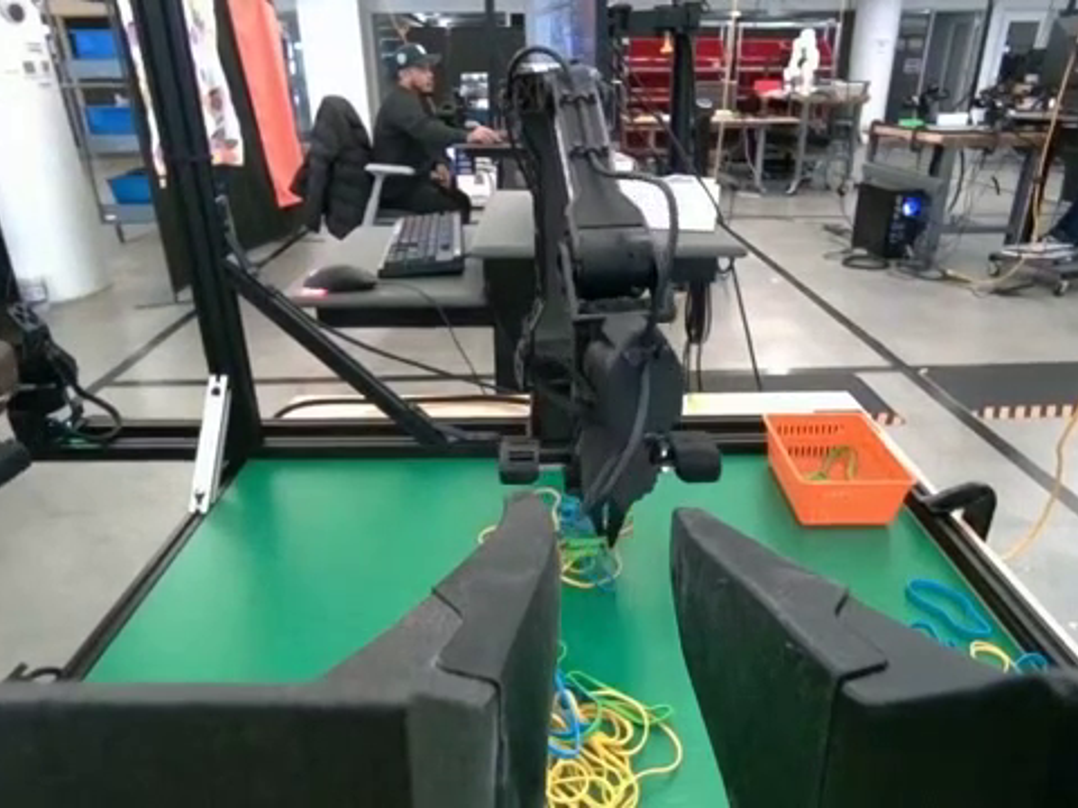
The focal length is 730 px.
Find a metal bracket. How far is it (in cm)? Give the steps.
Location: (216, 393)
Endpoints: (201, 511), (220, 376)
Apparent size = √((220 - 201)² + (511 - 376)²) = 136 px
Physical size ≈ 14.6 cm
Depth = focal length × physical size / apparent size = 730 × 14.6 / 136 = 78.4 cm
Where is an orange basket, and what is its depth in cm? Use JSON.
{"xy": [836, 438], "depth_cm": 81.1}
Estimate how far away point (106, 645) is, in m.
0.563
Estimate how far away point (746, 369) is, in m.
3.067
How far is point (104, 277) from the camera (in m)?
3.914
